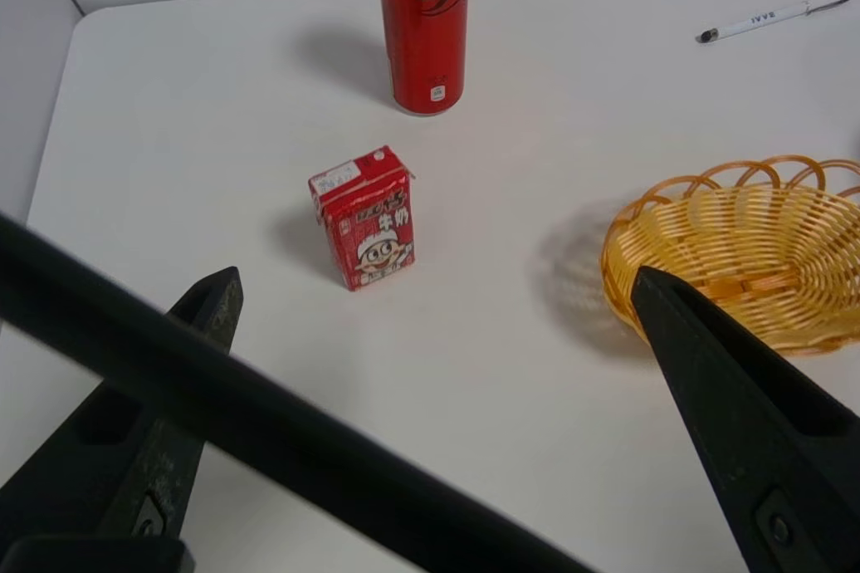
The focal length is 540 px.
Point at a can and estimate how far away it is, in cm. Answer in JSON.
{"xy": [426, 17], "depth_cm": 33.5}
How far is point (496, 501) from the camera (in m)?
0.290
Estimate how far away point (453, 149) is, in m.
0.394
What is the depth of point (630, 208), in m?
0.302
